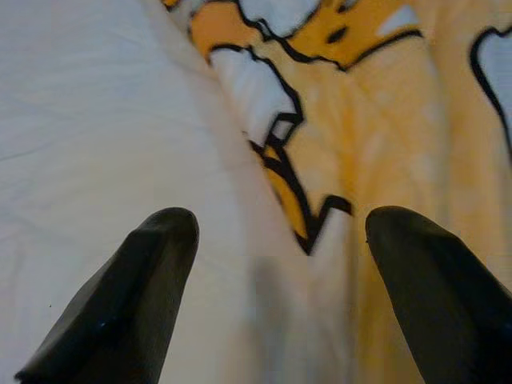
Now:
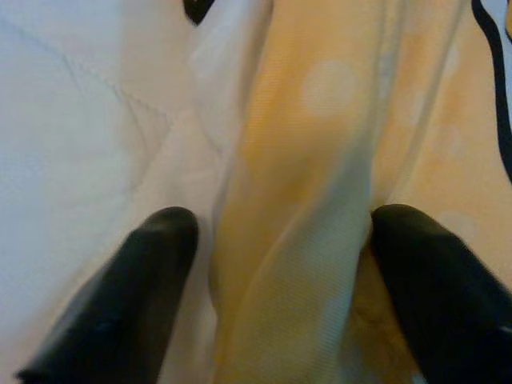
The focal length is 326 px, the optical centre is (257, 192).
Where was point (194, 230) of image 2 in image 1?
on the gripper
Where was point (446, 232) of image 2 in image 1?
on the gripper
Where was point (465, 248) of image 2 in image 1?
on the gripper
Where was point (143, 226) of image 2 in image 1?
on the gripper
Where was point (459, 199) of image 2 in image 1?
out of view
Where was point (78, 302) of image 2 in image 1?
on the gripper
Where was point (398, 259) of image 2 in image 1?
on the gripper
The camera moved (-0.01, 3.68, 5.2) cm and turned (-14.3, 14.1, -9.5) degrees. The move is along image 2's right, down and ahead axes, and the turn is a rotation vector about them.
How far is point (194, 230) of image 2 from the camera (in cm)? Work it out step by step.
Match in image 1: it moves with the camera, so can't triangulate
Estimated depth ≈ 9.3 cm
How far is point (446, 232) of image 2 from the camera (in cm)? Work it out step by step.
Match in image 1: it moves with the camera, so can't triangulate
Estimated depth ≈ 7.5 cm
